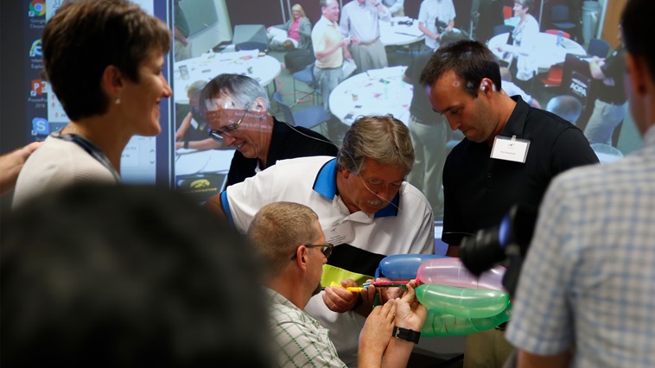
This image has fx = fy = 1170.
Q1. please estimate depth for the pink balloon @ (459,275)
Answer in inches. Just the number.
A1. 108.7

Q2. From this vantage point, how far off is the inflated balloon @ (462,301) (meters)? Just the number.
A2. 2.701

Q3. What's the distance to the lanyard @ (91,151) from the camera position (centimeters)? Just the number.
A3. 205.2

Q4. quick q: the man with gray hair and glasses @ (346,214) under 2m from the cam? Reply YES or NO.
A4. NO

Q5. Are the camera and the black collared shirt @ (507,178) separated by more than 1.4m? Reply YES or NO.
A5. YES

